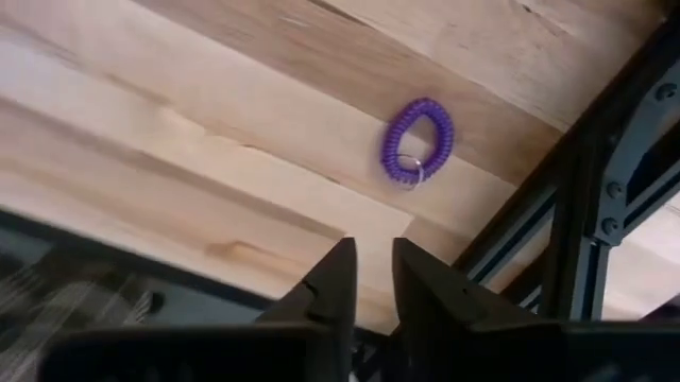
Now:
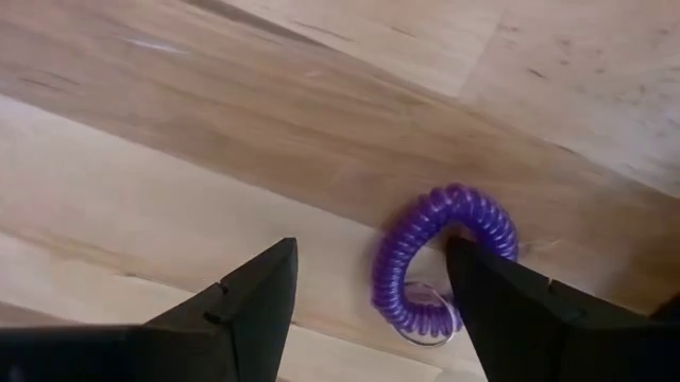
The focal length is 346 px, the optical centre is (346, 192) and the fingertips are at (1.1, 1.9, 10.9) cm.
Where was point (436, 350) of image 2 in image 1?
[410, 194]
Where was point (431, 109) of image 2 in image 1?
[416, 60]
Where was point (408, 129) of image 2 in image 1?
[405, 70]
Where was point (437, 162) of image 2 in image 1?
[417, 88]
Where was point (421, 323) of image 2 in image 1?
[405, 176]
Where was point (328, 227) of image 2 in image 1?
[361, 120]
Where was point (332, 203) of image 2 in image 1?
[364, 106]
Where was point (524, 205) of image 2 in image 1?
[458, 113]
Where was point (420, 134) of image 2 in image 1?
[410, 73]
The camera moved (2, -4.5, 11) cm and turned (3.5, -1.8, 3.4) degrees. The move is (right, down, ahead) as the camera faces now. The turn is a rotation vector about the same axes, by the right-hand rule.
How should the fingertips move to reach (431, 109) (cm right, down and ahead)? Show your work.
Same point in image 1: (416, 60)
Lens distortion: small, but there's too little parallax to triangulate reliably
Depth ≈ 9.2 cm
Right of the camera = (x - centre x) × depth / focal length = (431 - 346) × 9.2 / 346 = 2.3 cm
Down from the camera = (y - centre y) × depth / focal length = (109 - 192) × 9.2 / 346 = -2.2 cm
From the fingertips = (right, down, depth) - fingertips = (2.3, -2.2, 9.2) - (1.1, 1.9, 10.9) = (1.2, -4.1, -1.7) cm
Between the fingers? no
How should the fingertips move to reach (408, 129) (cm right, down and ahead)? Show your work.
Same point in image 1: (405, 70)
Lens distortion: small, but there's too little parallax to triangulate reliably
Depth ≈ 9.5 cm
Right of the camera = (x - centre x) × depth / focal length = (408 - 346) × 9.5 / 346 = 1.7 cm
Down from the camera = (y - centre y) × depth / focal length = (129 - 192) × 9.5 / 346 = -1.7 cm
From the fingertips = (right, down, depth) - fingertips = (1.7, -1.7, 9.5) - (1.1, 1.9, 10.9) = (0.6, -3.6, -1.4) cm
Between the fingers? no
